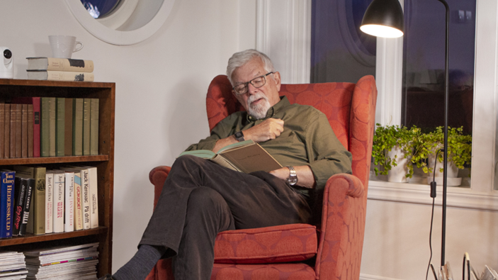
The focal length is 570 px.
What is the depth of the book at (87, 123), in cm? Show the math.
Edge pixels: (86, 98), (86, 155)
Physical size: about 22.1 cm
Apparent size = 155 - 98 = 57 px
Depth = focal length * physical size / apparent size = 570 * 22.1 / 57 = 221.0 cm
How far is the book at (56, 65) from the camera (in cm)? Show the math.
Edge pixels: (27, 63), (93, 65)
Physical size: about 24.3 cm
Apparent size = sqrt((93 - 27)^2 + (65 - 63)^2) = 66 px
Depth = focal length * physical size / apparent size = 570 * 24.3 / 66 = 209.9 cm
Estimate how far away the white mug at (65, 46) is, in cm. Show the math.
Edge pixels: (50, 46), (83, 46)
Physical size: about 12.4 cm
Apparent size = 83 - 50 = 33 px
Depth = focal length * physical size / apparent size = 570 * 12.4 / 33 = 214.2 cm
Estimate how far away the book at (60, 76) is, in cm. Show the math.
Edge pixels: (27, 74), (94, 77)
Physical size: about 24.7 cm
Apparent size = sqrt((94 - 27)^2 + (77 - 74)^2) = 67 px
Depth = focal length * physical size / apparent size = 570 * 24.7 / 67 = 210.1 cm
